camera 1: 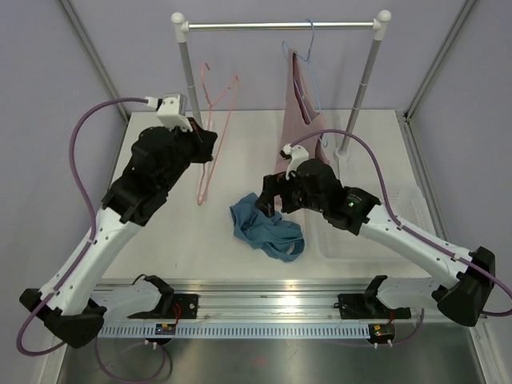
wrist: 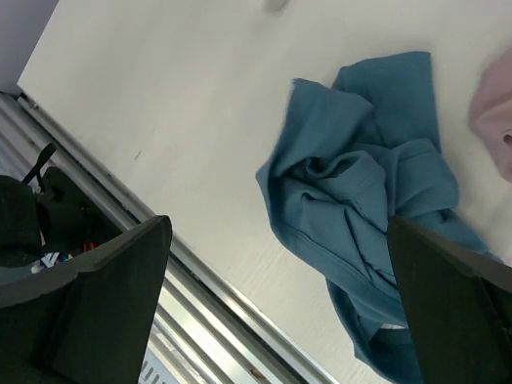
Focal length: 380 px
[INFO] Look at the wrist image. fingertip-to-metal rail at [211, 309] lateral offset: 7 centimeters to the left
